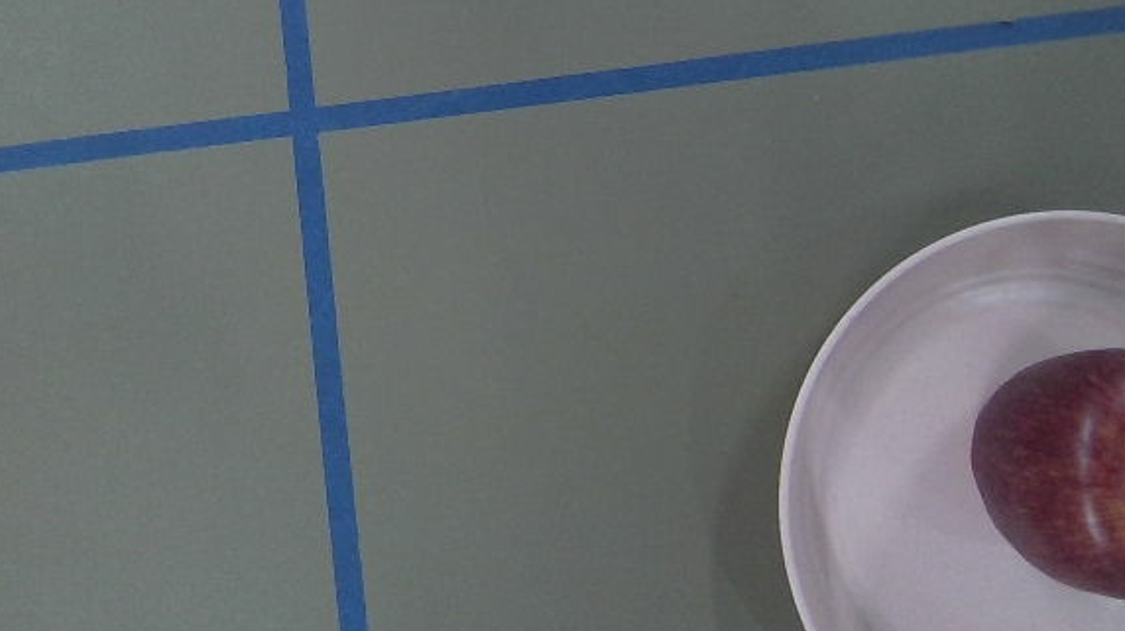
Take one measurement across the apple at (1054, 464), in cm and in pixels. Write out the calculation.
Actual size ≈ 6.8 cm
Edges: (1054, 358), (1054, 576)
Size in the image = 576 - 358 = 218 px
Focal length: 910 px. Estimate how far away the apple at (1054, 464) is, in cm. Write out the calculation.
Depth = focal length × actual size / size in the image = 910 × 6.8 / 218 = 28.4 cm
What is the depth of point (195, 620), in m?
0.337
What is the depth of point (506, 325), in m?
0.341
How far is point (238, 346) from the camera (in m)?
0.344
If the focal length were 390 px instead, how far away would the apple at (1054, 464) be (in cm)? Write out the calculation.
Depth = focal length × actual size / size in the image = 390 × 6.8 / 218 = 12.2 cm
